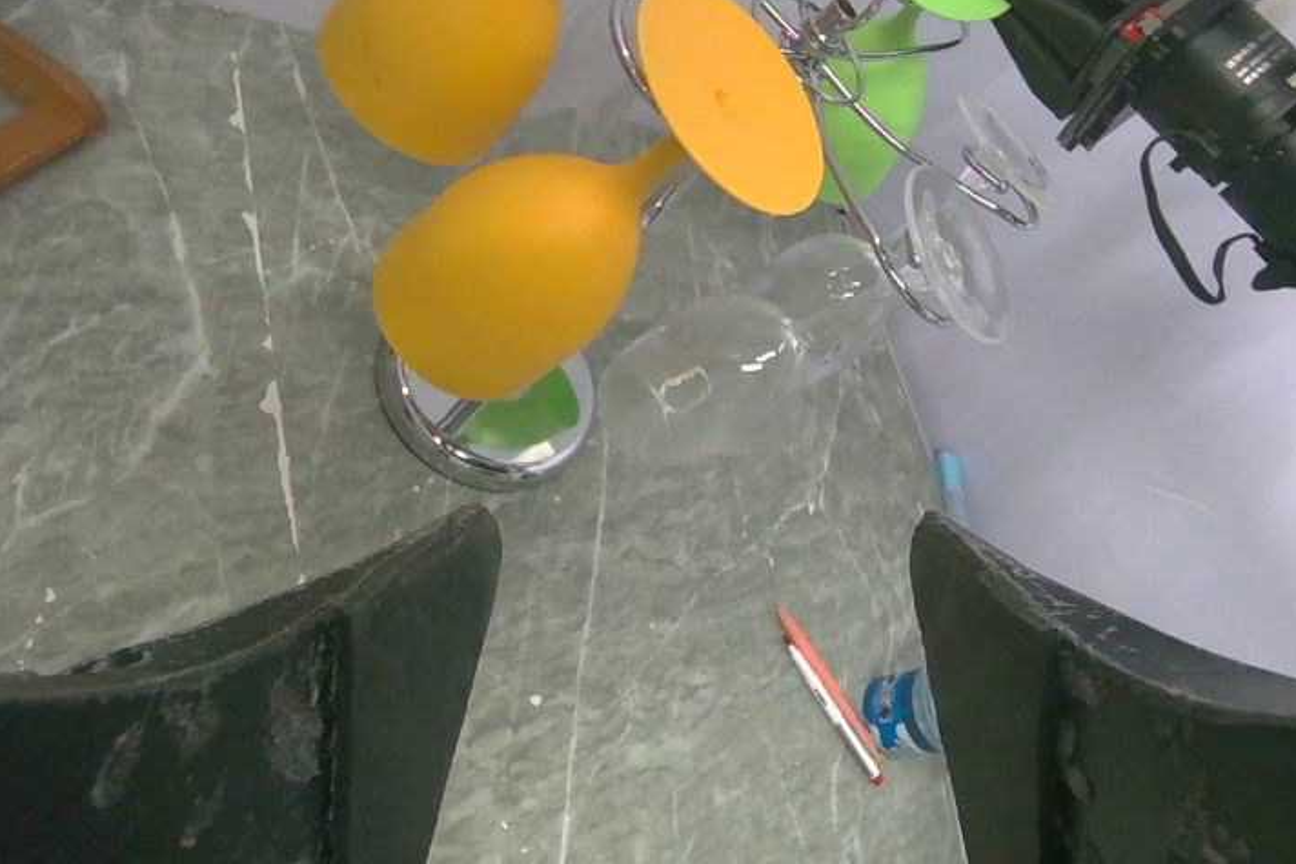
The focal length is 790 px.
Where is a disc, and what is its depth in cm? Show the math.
Location: (960, 268)
Edge pixels: (922, 167), (990, 342)
Size in the image = sqrt((990 - 922)**2 + (342 - 167)**2) = 188 px
True size ~ 6.8 cm
Distance from the camera = focal length * true size / size in the image = 790 * 6.8 / 188 = 28.6 cm
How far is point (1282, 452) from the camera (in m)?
0.631
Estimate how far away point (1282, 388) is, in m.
0.630
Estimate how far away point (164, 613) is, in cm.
37.0
